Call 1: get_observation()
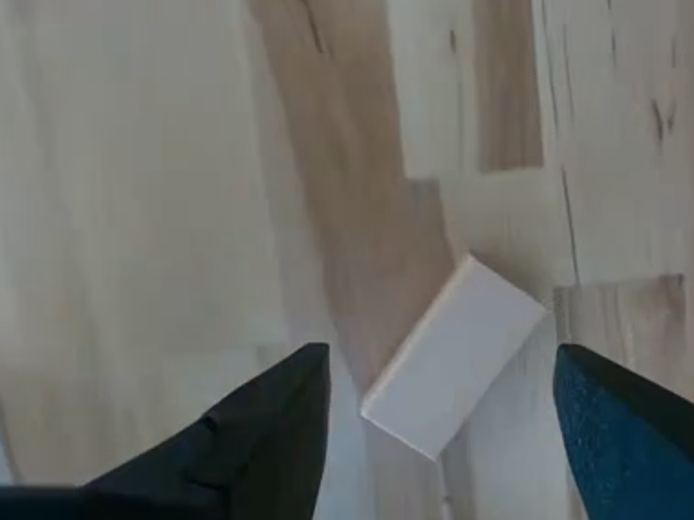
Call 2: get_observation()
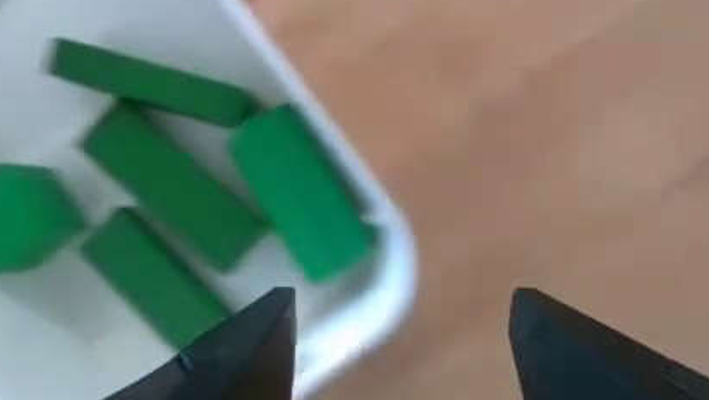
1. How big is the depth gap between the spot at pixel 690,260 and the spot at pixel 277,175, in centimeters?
It's 3.9cm farther away.
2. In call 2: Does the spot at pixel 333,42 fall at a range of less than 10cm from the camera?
no
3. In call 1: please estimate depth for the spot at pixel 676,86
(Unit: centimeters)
Roughly 17.8cm from the viewpoint.
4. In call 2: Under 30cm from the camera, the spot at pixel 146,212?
yes
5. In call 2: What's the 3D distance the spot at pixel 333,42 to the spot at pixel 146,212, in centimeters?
Somewhere around 10.0cm.
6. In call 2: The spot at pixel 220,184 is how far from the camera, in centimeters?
Estimated at 21.2cm.
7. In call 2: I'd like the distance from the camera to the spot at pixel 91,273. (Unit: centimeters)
The depth is 22.5cm.
